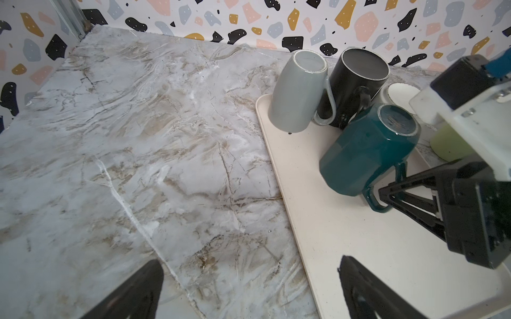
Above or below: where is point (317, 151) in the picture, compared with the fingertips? Above
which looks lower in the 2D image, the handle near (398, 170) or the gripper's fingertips The gripper's fingertips
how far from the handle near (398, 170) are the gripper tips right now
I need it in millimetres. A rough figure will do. Approximately 202 mm
